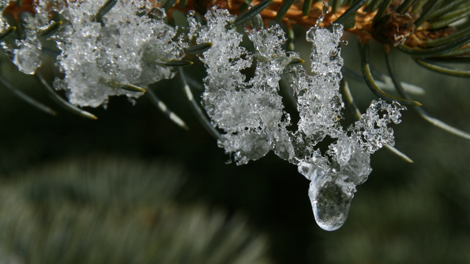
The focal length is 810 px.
dist the hanging ice drop at (330,200) to the ice crystal at (272,123)?
0.6 in

Camera distance of the hanging ice drop at (330,200)?
4.8 in

From the camera, how far is the ice crystal at (272,123)?
4.7 in

What's the camera depth reading for the translucent ice at (109,36)?
4.8 in

Depth estimate for the spot at (116,25), please.
4.8 in

The spot at (125,42) is how far from the camera?
4.7 in

